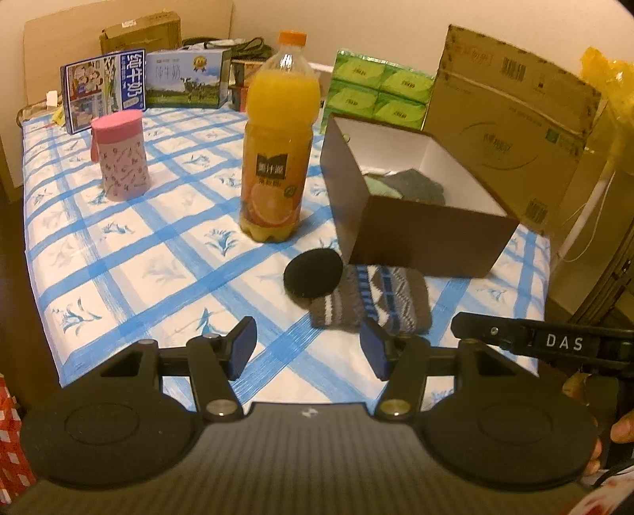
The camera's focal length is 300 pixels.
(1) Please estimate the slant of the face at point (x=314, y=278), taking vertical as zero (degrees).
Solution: 86°
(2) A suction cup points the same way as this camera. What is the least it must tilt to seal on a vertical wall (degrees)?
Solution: 42°
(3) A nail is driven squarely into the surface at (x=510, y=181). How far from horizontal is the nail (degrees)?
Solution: 2°
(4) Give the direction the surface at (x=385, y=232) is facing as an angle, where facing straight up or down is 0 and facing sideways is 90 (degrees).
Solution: 89°
